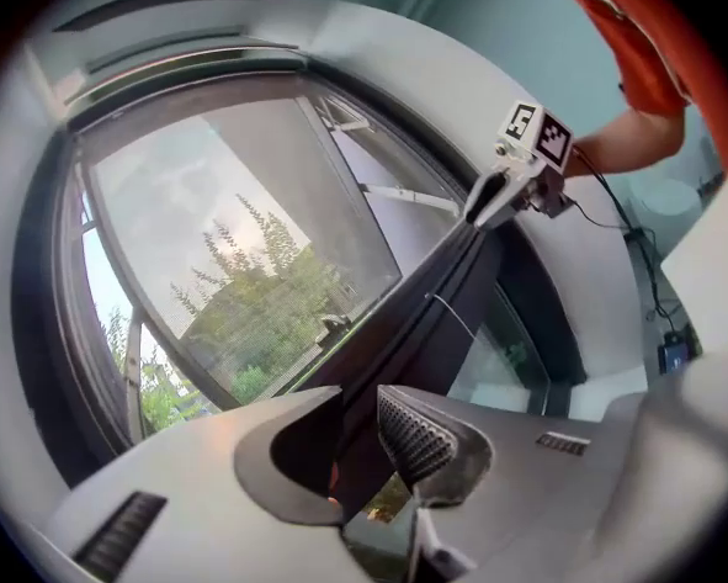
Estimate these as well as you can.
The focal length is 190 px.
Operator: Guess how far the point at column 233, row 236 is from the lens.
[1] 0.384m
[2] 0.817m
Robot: [1] 0.384m
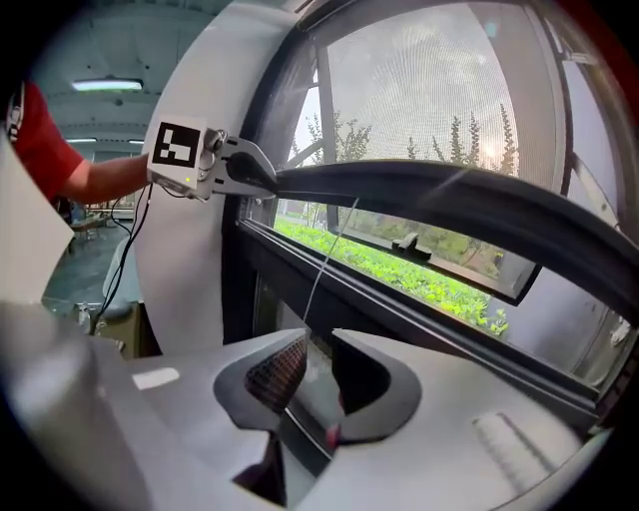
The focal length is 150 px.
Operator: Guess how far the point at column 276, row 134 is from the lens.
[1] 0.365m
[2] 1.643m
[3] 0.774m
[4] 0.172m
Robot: [1] 0.365m
